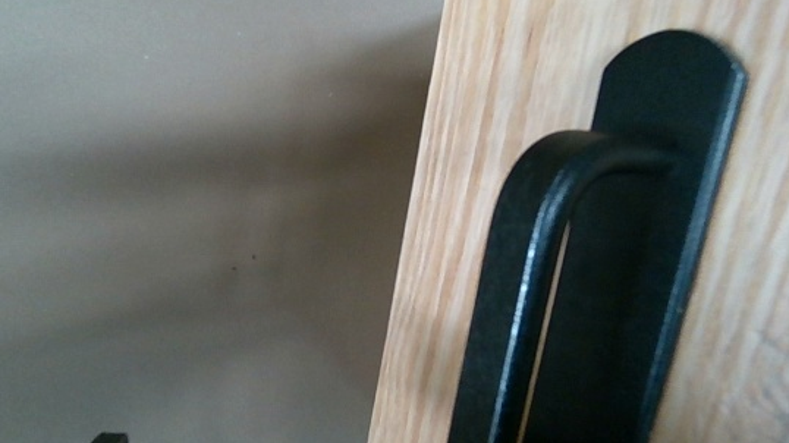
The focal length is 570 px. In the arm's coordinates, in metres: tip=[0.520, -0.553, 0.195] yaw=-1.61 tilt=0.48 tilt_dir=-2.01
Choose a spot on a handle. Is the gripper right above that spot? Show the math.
Handle: at (519, 316)
Spot straight below the gripper: (165, 225)
Gap right in the picture ≈ 0.025 m
Gap up in the picture ≈ 0.053 m (as if seen from straight overhead; perspective puts the point's pixel below the landing spot)
Picture right, in the arm's axes = (cos(yaw), sin(yaw)) = (cos(-1.61), sin(-1.61)) = (-0.039, -0.999)
Picture up, in the arm's axes = (-sin(yaw), cos(yaw)) = (0.999, -0.039)
Move = gap right × picture right + gap up × picture up = 0.025 × (-0.039, -0.999) + 0.053 × (0.999, -0.039) = (0.052, -0.027) m
Target = tip + move = (0.520, -0.553) + (0.052, -0.027) = (0.572, -0.580) m
Distance to move = √(0.052² + (-0.027)²) = 0.059 m
Lined up (within 0.02 m)? 0.059 ≥ 0.02, so no
